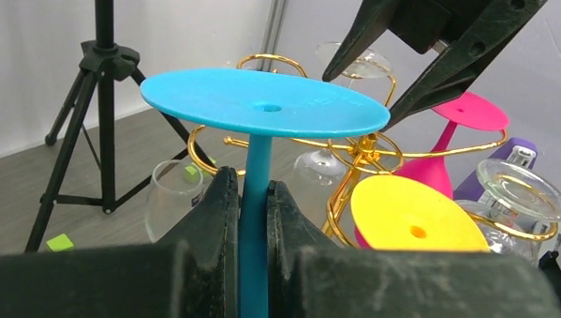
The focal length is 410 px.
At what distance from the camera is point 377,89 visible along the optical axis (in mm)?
831

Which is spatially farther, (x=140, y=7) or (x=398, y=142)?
(x=398, y=142)

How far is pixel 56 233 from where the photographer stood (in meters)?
0.553

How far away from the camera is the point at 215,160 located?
74.8 centimetres

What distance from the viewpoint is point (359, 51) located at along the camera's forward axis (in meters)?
0.292

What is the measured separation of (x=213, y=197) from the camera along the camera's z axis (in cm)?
11.8

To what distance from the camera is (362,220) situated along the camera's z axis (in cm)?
20.4

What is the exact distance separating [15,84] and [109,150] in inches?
9.54

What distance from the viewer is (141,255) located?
3.5cm

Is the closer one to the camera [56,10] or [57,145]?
[56,10]

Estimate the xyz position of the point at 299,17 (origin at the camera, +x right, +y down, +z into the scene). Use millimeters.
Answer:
(46, -353, 993)

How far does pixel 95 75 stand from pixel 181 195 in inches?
6.62

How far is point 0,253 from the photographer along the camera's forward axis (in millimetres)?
505

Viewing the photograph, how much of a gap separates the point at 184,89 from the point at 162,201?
0.892ft

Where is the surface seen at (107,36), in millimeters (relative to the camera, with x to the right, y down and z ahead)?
(-186, -131, 419)

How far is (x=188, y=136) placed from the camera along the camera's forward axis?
0.548 m

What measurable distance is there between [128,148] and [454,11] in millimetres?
604

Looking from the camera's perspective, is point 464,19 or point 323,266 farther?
point 464,19

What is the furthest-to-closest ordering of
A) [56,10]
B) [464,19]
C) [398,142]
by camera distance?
1. [398,142]
2. [56,10]
3. [464,19]

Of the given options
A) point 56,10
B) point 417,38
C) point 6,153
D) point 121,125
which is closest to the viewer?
point 417,38

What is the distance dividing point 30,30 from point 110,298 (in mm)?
694

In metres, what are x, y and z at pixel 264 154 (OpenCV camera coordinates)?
(-0.005, -0.001, 0.120)

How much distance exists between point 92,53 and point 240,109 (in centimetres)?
37.1
